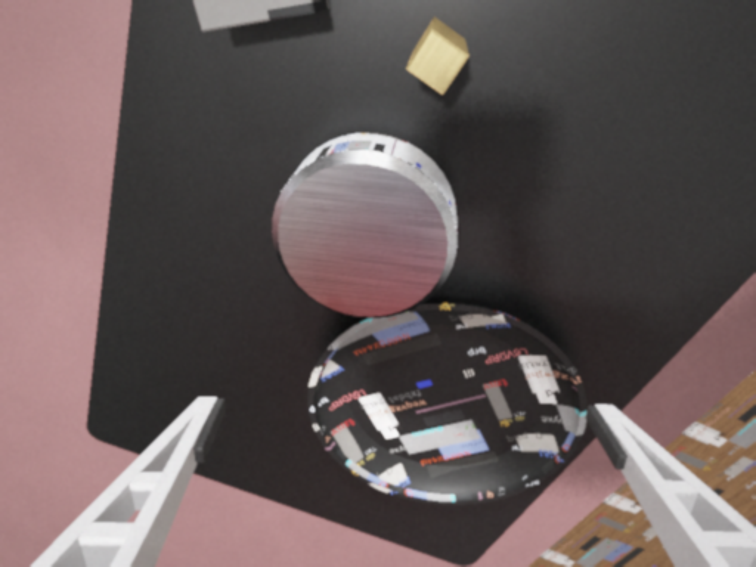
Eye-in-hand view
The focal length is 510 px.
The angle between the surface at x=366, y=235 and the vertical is 90°.
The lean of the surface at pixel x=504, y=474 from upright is 59°.
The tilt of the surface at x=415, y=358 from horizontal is 0°.
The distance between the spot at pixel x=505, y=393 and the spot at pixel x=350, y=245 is 6 in.
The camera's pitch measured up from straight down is 32°.
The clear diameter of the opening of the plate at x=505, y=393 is 6 in.
